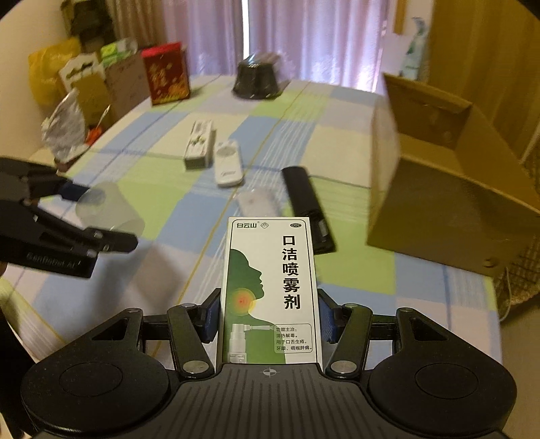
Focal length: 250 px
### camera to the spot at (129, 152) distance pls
about 43.1cm

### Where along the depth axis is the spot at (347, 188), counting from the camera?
about 35.4cm

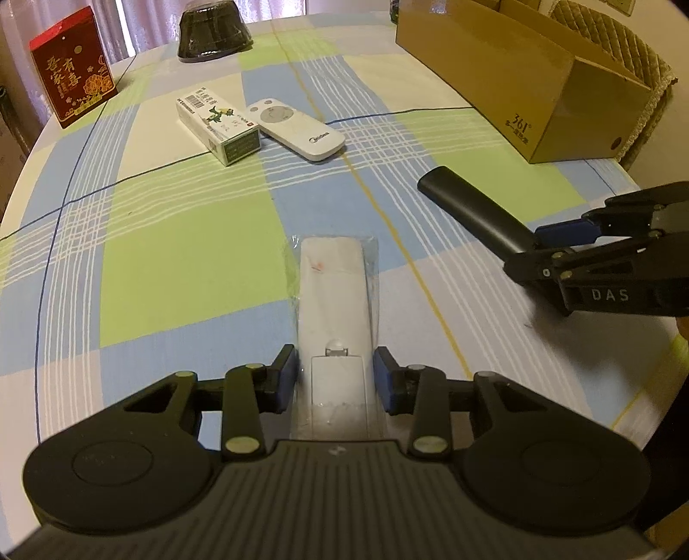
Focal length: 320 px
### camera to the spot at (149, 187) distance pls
about 24.4cm

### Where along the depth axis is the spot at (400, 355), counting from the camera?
about 17.5cm

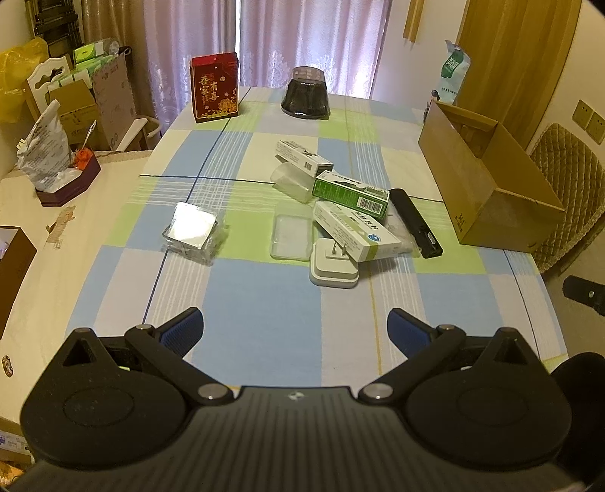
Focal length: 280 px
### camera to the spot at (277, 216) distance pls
about 43.8cm

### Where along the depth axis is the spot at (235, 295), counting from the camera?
about 34.4cm

